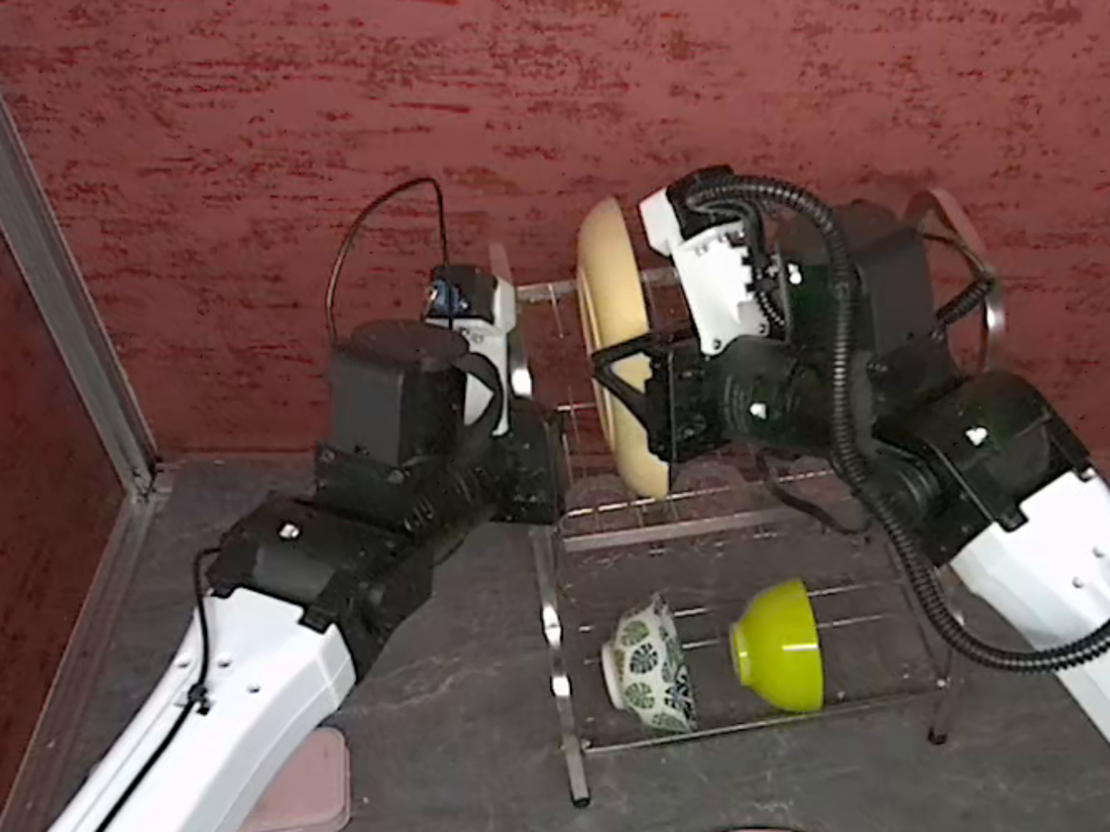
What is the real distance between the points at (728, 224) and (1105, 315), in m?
0.635
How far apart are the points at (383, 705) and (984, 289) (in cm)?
66.7
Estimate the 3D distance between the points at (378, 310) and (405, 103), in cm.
21.4
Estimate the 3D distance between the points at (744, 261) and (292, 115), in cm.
52.2
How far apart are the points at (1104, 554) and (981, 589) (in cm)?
5.6
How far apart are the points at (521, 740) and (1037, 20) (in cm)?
70.0
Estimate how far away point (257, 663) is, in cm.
50.8
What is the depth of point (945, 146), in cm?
98.2
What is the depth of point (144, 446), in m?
1.249
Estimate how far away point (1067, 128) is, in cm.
97.3
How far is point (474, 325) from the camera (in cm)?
66.0
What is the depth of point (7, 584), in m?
1.040
